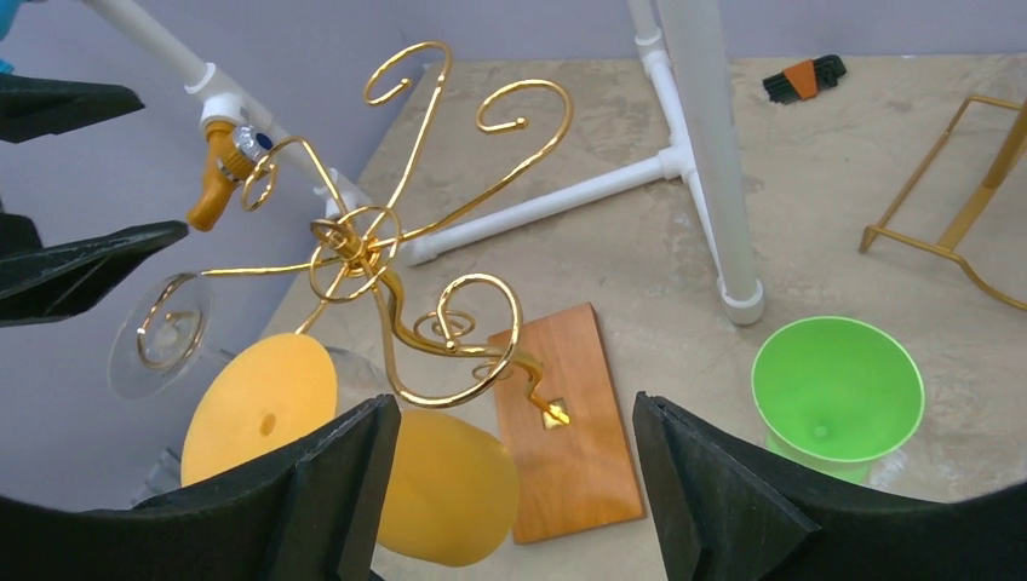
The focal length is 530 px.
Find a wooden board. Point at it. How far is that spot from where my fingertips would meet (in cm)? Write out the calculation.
Where the fingertips would meet: pixel (516, 390), depth ≈ 14.8 cm
Wooden board: pixel (572, 459), depth ≈ 47.8 cm
Forward = object depth − fingertip depth = 47.8 − 14.8 = 33.0 cm
Right of the fingertips ≈ 4.6 cm
Down from the fingertips ≈ 12.1 cm
Distance = √(forward² + right² + down²) = √(33.0² + 4.6² + 12.1²) = 35.4 cm
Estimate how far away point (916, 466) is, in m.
0.388
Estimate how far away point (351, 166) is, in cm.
86.0
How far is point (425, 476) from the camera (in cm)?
25.5
